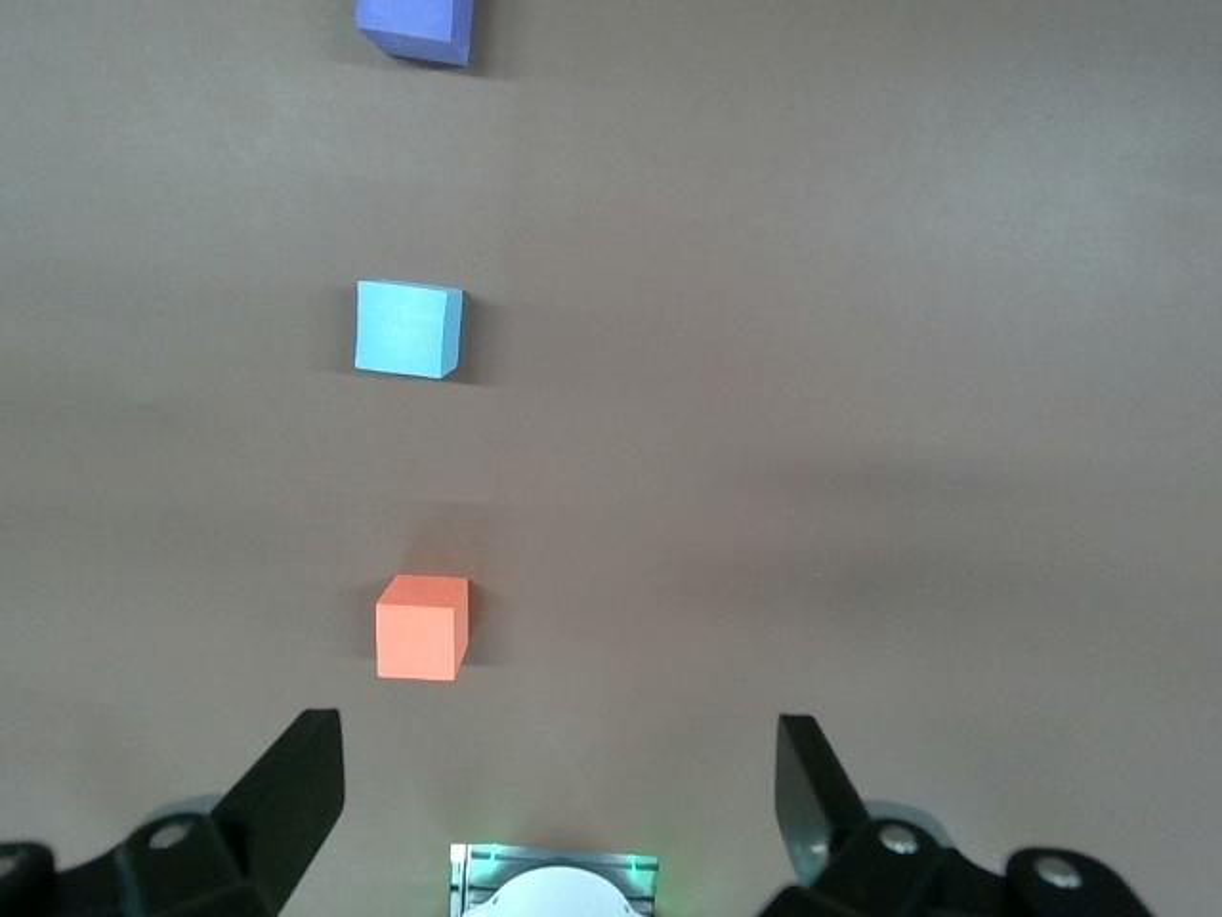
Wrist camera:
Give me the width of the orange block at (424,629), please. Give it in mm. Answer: Maybe 72 mm.
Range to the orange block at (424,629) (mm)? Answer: 569 mm, roughly.
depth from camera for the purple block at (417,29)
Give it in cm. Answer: Close to 45.9 cm.
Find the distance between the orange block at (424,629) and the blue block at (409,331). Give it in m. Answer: The distance is about 0.227 m.
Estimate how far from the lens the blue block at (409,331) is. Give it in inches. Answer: Approximately 20.0 in.
